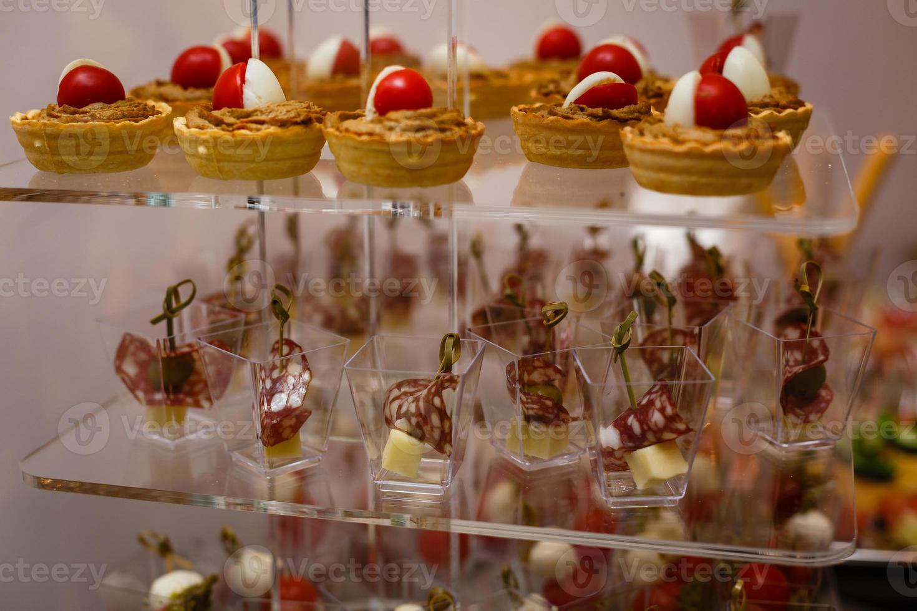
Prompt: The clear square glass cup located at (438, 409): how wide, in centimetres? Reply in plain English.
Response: Around 4.4 centimeters across.

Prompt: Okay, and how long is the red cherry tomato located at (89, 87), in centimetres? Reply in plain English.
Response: My estimate is 2.5 centimeters.

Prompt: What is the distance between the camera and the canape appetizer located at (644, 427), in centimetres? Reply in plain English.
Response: Maybe 48.7 centimeters.

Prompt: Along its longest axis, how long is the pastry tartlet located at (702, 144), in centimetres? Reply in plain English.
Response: I make the pastry tartlet located at (702, 144) about 5.7 centimeters.

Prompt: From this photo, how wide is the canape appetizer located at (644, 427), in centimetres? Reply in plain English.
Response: Approximately 3.3 centimeters.

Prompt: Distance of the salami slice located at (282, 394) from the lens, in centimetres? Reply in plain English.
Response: Depth: 51.1 centimeters.

